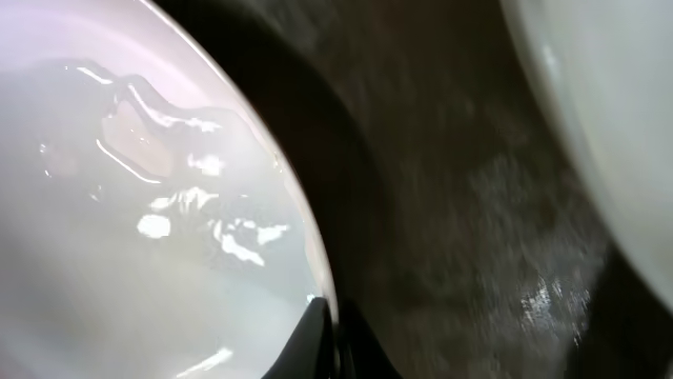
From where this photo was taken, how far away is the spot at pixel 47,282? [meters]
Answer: That's 0.12m.
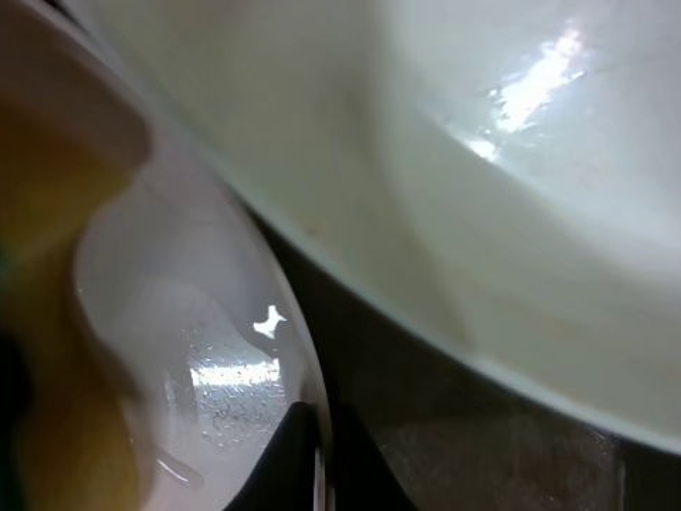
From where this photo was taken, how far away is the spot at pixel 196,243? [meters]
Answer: That's 0.10m.
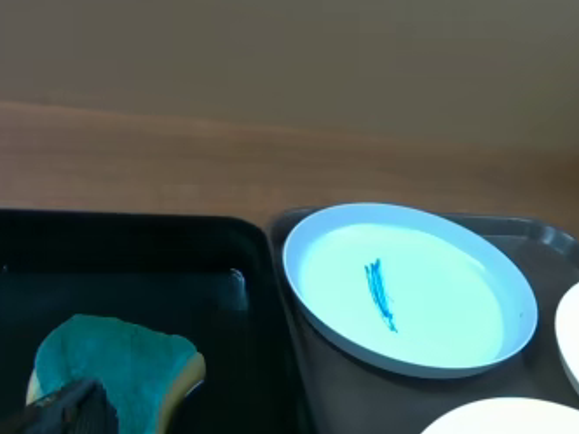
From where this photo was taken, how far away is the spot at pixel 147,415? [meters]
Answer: That's 0.27m.
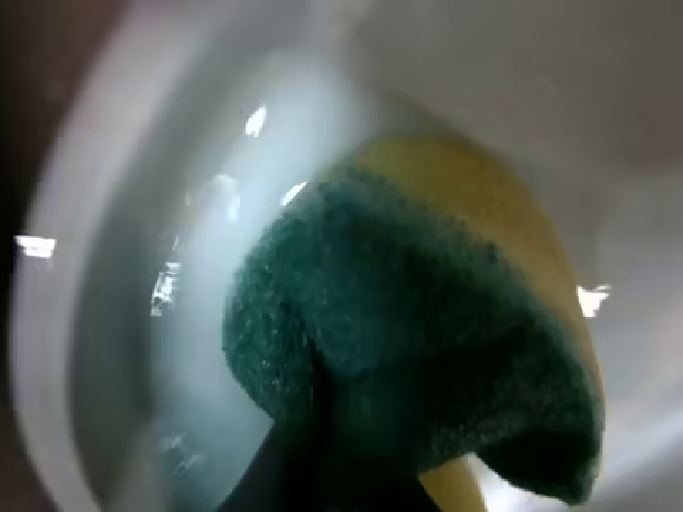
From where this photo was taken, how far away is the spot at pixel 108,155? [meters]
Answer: That's 0.06m.
